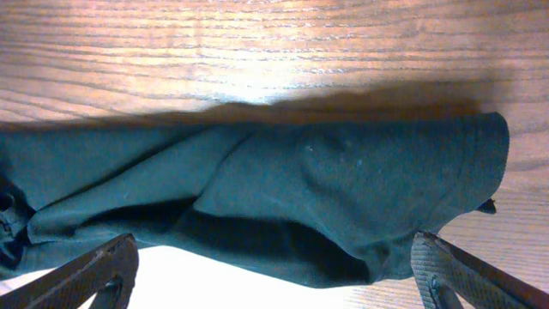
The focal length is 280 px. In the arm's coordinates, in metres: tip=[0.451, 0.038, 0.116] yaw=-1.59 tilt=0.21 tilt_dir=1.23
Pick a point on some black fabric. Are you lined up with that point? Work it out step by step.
Black fabric: at (300, 202)
Going straight down, the gripper lands at: (299, 162)
Error right in the image: about 0.002 m
Error up in the image: about -0.028 m
Image right, in the arm's axes = (cos(yaw), sin(yaw)) = (cos(-1.59), sin(-1.59)) = (-0.019, -1.000)
Image up, in the arm's axes = (-sin(yaw), cos(yaw)) = (1.000, -0.019)
Move = error right * image right + error up * image up = 0.002 * (-0.019, -1.000) + (-0.028) * (1.000, -0.019) = (-0.028, -0.001) m
Goal = tip + move = (0.451, 0.038) + (-0.028, -0.001) = (0.423, 0.037) m
Length of the move = sqrt((-0.028)^2 + (-0.001)^2) = 0.028 m
Lined up (within 0.02 m)? 0.028 >= 0.02, so no
